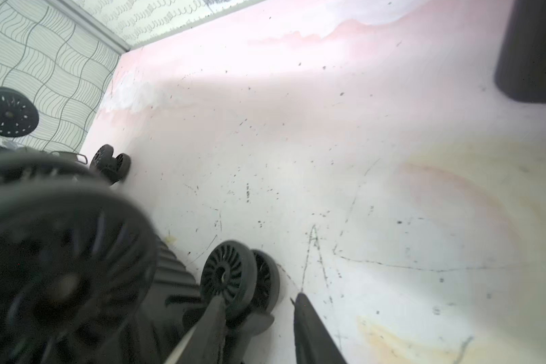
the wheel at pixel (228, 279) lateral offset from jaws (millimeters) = 20 to the left
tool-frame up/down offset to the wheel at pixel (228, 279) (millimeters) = 39 down
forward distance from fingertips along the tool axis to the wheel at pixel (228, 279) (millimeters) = 49
